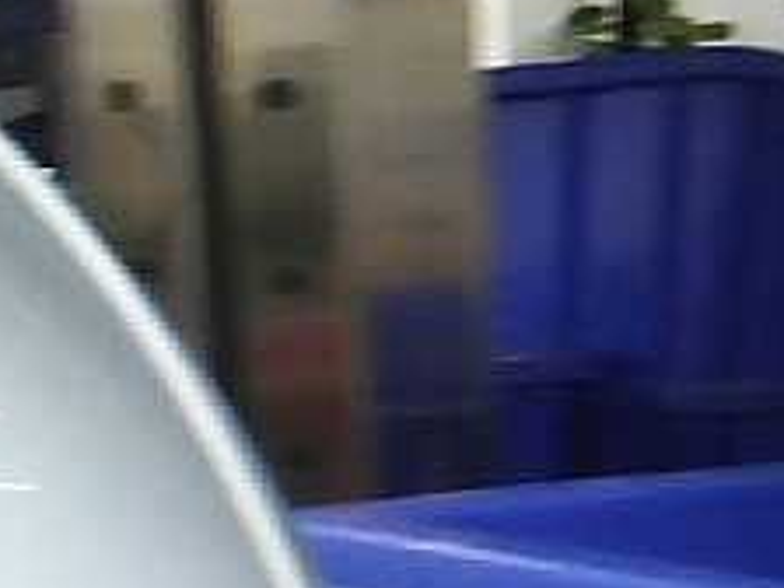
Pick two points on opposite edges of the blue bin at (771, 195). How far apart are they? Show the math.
Real span ≈ 16.1 cm
Edges: (771, 54), (771, 376)
Span in the image = 376 - 54 = 322 px
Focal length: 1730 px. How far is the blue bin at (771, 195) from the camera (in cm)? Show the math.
Distance from the camera = focal length × real span / span in the image = 1730 × 16.1 / 322 = 86.5 cm
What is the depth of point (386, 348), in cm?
47.0
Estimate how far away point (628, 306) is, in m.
0.89
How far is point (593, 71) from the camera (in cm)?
89.1
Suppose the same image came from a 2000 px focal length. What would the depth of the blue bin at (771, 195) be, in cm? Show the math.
Distance from the camera = focal length × real span / span in the image = 2000 × 16.1 / 322 = 100.0 cm
